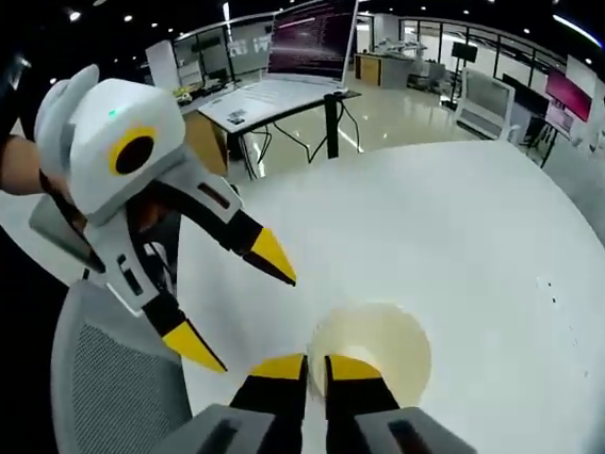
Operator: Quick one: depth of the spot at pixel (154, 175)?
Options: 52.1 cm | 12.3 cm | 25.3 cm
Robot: 12.3 cm
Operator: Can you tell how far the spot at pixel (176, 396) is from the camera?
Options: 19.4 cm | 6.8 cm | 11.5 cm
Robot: 19.4 cm
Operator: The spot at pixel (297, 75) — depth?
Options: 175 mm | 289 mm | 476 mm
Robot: 476 mm
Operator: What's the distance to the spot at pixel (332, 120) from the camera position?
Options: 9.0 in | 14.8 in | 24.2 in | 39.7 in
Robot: 24.2 in
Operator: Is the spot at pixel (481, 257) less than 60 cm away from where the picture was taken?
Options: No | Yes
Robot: Yes
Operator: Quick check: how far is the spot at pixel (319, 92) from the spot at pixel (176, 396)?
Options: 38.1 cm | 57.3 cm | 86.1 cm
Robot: 57.3 cm
